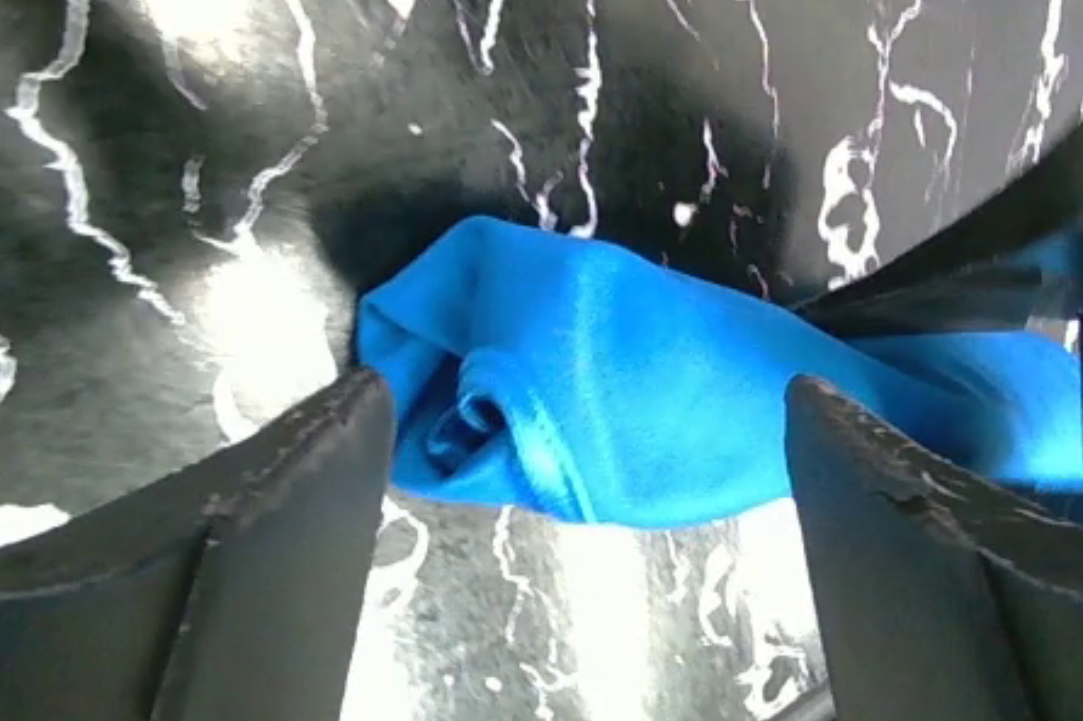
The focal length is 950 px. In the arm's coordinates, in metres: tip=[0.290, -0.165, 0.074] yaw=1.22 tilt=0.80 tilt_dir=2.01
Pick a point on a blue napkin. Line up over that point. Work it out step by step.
Blue napkin: pixel (571, 379)
Where the gripper would land: (479, 322)
Gap right in the picture ≈ 0.011 m
Gap up in the picture ≈ -0.010 m
Picture right, in the arm's axes = (cos(yaw), sin(yaw)) = (cos(1.22), sin(1.22)) = (0.344, 0.939)
Picture up, in the arm's axes = (-sin(yaw), cos(yaw)) = (-0.939, 0.344)
Move = gap right × picture right + gap up × picture up = 0.011 × (0.344, 0.939) + (-0.010) × (-0.939, 0.344) = (0.013, 0.007) m
Goal = tip + move = (0.290, -0.165) + (0.013, 0.007) = (0.303, -0.158) m
Distance to move = √(0.013² + 0.007²) = 0.015 m
Lined up before moving (within 0.02 m)? 0.015 < 0.02, so yes
